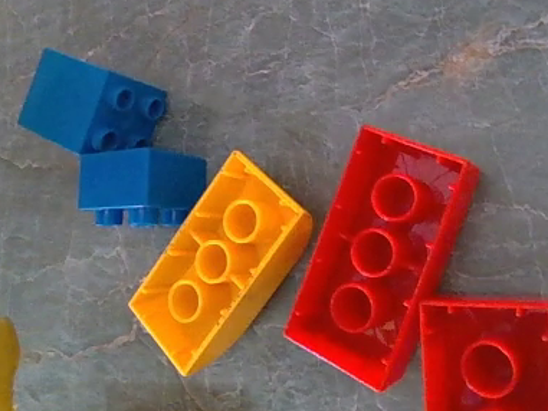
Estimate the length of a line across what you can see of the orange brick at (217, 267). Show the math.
True size: about 3.6 cm
Edge pixels: (174, 237), (266, 303)
Apparent size = sqrt((266 - 174)^2 + (303 - 237)^2) = 113 px
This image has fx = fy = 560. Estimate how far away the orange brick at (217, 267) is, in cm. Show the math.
Distance from the camera = focal length * true size / apparent size = 560 * 3.6 / 113 = 17.8 cm
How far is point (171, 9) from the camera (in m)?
0.230
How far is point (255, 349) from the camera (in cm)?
18.6
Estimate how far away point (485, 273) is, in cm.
15.7
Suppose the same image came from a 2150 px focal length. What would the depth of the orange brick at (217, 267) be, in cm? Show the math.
Distance from the camera = focal length * true size / apparent size = 2150 * 3.6 / 113 = 68.5 cm
